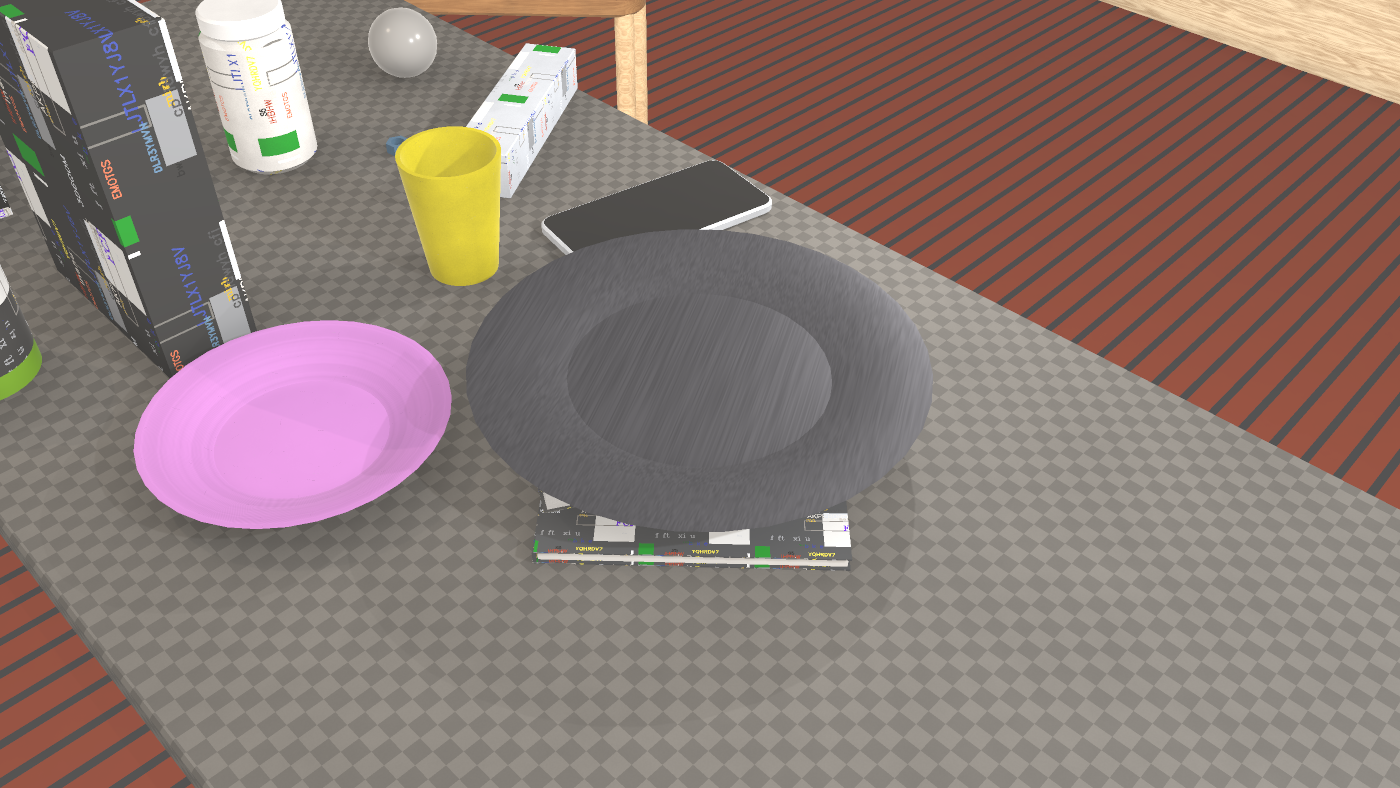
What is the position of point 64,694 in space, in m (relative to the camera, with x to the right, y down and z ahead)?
(-0.710, 0.336, 1.316)

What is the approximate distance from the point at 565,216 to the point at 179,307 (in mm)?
273

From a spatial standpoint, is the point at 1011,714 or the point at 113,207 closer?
the point at 1011,714

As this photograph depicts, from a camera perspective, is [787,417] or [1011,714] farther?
[787,417]

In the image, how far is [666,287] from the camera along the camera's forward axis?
2.461 feet

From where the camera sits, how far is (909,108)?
7.773 ft

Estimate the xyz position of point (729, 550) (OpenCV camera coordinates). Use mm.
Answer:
(15, 82, 617)

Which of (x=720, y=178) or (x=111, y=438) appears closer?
(x=111, y=438)

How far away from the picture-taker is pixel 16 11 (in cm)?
61.2

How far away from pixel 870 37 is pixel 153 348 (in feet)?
7.093

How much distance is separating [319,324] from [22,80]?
205 mm

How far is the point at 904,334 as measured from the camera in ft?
2.312

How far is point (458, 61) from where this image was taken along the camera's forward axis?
1.052 meters

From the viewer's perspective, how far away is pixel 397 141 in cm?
93.4

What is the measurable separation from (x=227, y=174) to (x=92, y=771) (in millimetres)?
719

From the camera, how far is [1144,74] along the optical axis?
2.498 meters

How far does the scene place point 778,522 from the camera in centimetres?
58.9
